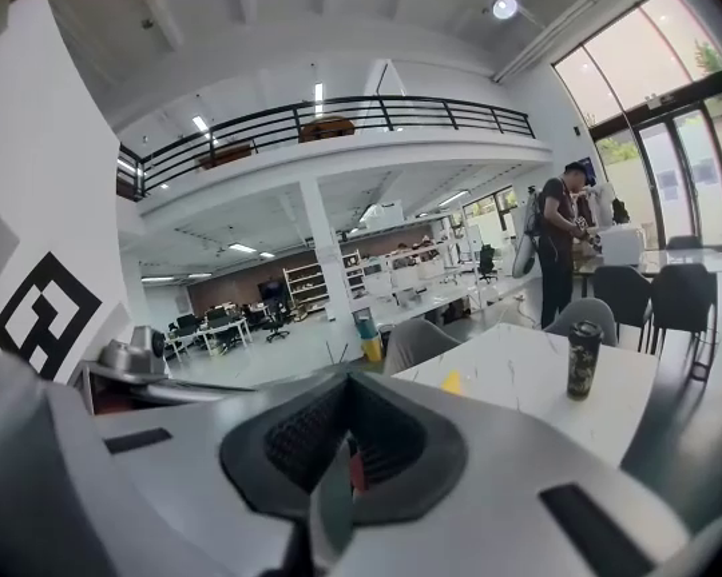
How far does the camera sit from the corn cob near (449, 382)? 0.60 metres
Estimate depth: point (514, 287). 3.68 metres
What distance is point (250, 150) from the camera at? 2.30 metres
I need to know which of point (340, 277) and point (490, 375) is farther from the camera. Point (340, 277)
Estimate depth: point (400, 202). 2.56 metres
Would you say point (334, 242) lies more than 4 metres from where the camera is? No
